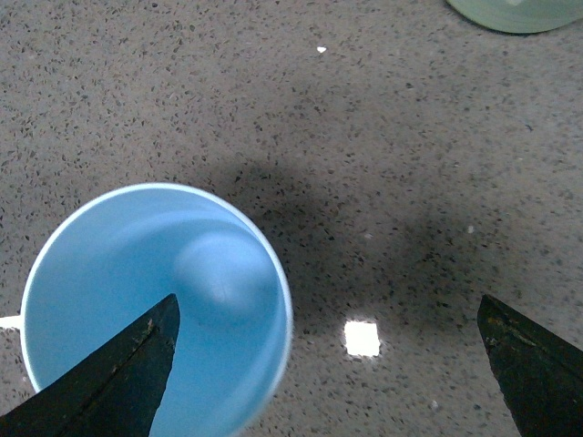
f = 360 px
Input: Please report the distance between the lens and the point at (x=556, y=80).
Output: Approx. 17.9 centimeters.
Input: What distance separates the point at (x=454, y=69) from the camera?
Output: Approx. 18.1 centimeters.
Input: What is the distance between the camera and the point at (x=421, y=377)?
Output: Approx. 17.2 centimeters.
Input: Tell which is farther away: the point at (x=502, y=104) or the point at (x=516, y=354).
Output: The point at (x=502, y=104).
Input: Please report the distance between the lens and the point at (x=85, y=247).
Output: Approx. 11.1 centimeters.
Input: Depth to the point at (x=444, y=252), please.
Output: Approx. 17.5 centimeters.
Input: How far off is the point at (x=444, y=252) from the point at (x=556, y=80)?
Output: Approx. 10.3 centimeters.
Input: Distance from the point at (x=421, y=377) to the point at (x=516, y=354)?
Output: Approx. 9.7 centimeters.
